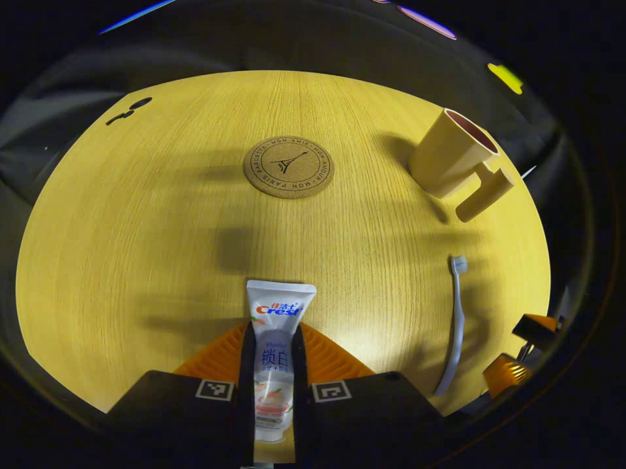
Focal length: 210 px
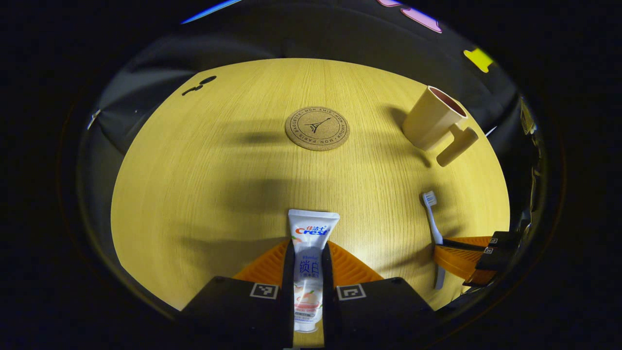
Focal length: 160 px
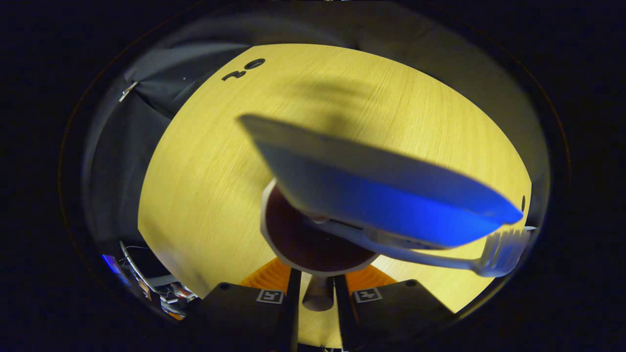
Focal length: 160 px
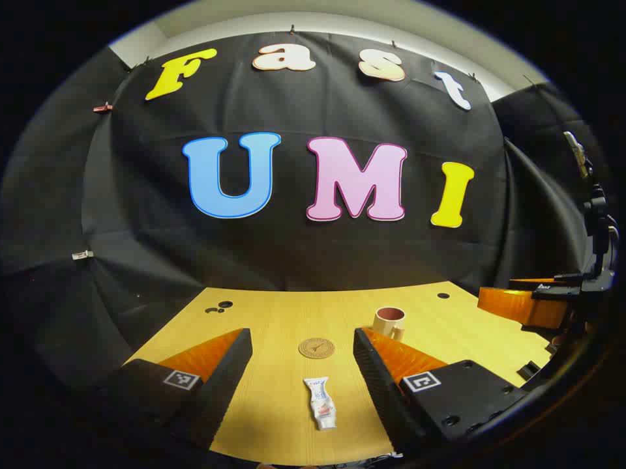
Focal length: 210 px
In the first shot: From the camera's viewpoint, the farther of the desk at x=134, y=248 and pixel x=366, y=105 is pixel x=366, y=105.
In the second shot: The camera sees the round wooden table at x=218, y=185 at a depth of 6.2 inches.
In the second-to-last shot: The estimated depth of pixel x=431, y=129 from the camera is 7.5 inches.
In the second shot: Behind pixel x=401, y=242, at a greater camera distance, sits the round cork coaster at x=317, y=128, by 2.1 inches.
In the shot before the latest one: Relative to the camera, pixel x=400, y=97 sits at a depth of 8.1 inches.
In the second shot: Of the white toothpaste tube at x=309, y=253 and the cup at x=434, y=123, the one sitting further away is the cup.
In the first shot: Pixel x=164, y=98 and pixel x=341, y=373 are 18.8 inches apart.
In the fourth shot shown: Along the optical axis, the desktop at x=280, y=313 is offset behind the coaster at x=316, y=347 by 6.6 inches.
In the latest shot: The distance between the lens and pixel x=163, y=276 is 25.2 inches.
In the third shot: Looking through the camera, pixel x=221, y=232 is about 8.0 inches away.
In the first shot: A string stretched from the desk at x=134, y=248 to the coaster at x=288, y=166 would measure 6.7 inches.
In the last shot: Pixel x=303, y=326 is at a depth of 21.1 inches.
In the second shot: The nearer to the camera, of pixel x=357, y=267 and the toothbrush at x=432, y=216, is pixel x=357, y=267.
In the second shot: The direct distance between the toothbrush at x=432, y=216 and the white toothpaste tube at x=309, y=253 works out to 6.9 inches.
